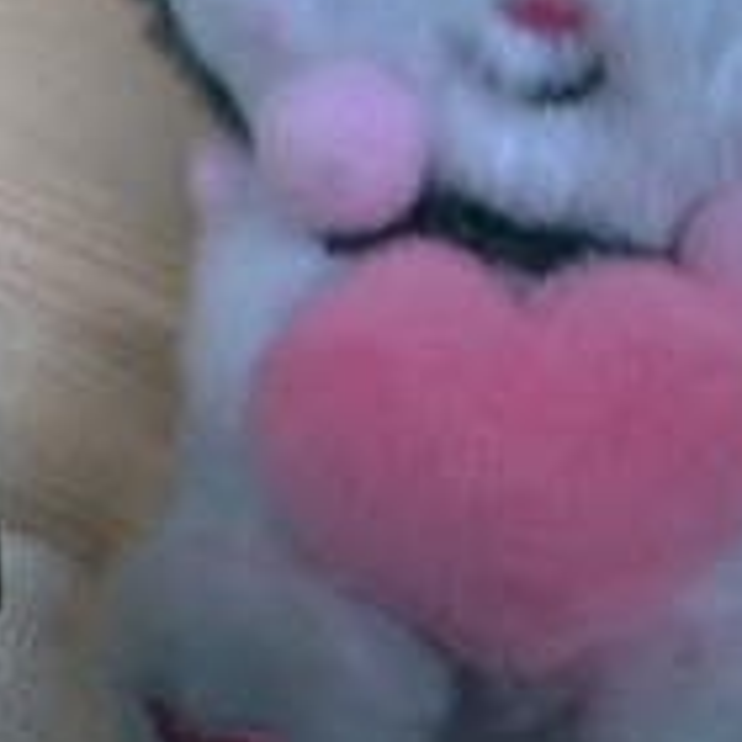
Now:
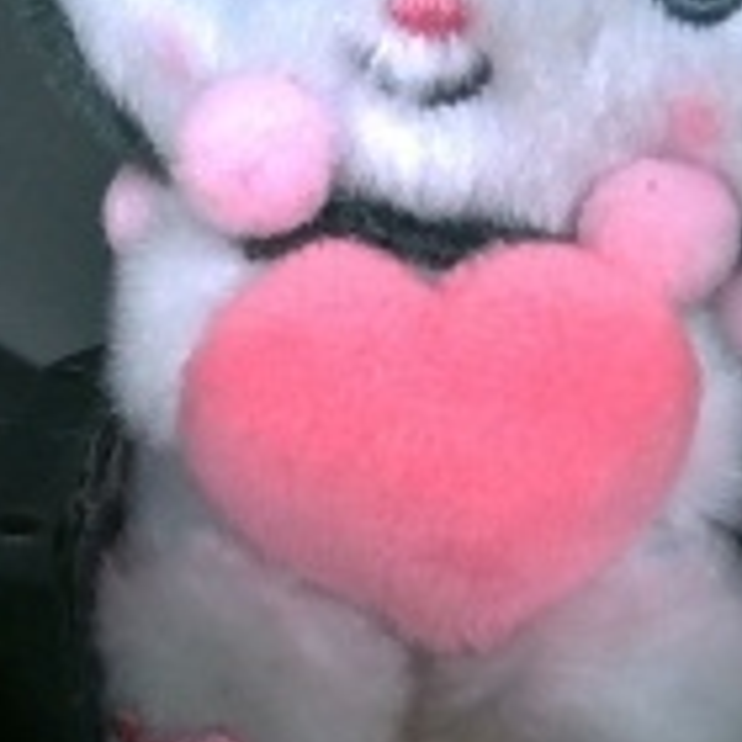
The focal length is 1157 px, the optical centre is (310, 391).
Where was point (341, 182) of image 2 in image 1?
moved
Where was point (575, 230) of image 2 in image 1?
moved
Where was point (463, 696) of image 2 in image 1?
moved
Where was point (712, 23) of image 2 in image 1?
moved
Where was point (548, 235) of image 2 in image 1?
moved
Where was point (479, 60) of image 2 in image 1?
moved
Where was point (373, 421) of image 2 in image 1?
moved
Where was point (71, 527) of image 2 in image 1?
on the gripper
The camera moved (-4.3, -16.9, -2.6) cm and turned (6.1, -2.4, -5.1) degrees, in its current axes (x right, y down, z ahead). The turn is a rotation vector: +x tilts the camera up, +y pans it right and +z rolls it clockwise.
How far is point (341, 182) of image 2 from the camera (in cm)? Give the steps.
Match in image 1: it moved, so can't triangulate
Depth ≈ 6.6 cm
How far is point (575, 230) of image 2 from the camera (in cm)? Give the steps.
Match in image 1: it moved, so can't triangulate
Depth ≈ 6.5 cm
